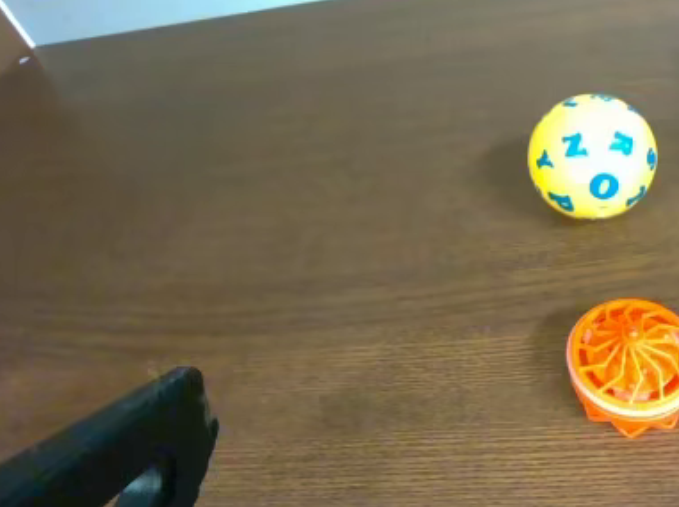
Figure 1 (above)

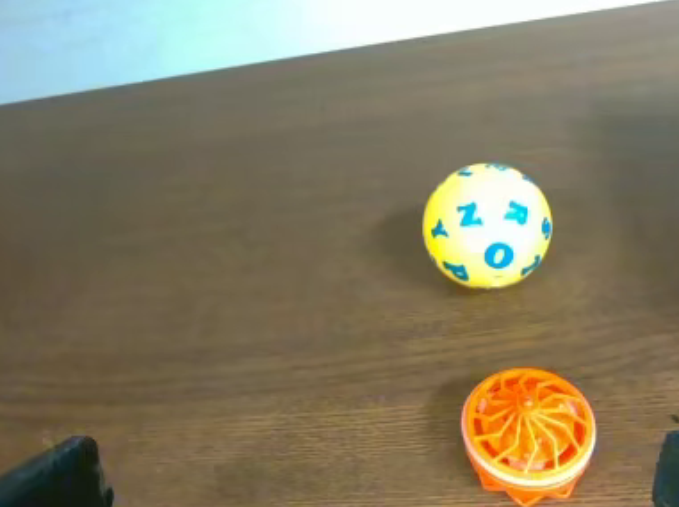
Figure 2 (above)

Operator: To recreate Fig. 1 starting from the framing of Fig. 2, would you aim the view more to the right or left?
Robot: left
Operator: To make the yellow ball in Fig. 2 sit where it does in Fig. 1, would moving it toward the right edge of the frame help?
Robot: yes
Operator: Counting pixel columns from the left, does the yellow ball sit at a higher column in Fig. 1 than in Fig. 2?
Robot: yes
